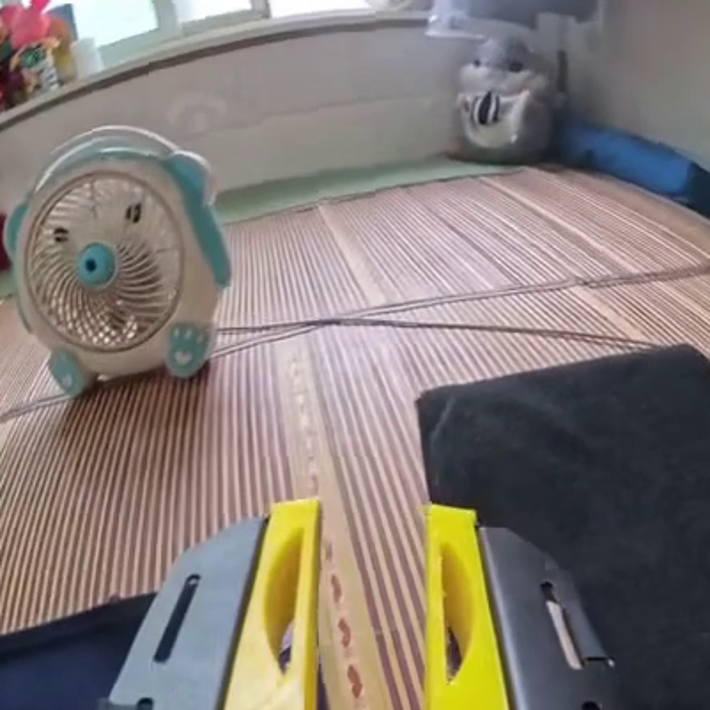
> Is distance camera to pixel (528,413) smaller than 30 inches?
Yes.
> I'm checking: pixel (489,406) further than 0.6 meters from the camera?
No.
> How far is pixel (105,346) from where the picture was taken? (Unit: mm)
649 millimeters.
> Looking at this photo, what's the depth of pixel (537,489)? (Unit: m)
0.354 meters.
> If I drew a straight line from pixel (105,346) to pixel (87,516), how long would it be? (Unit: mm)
261 millimeters.
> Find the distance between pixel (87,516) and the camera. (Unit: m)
0.469 meters.
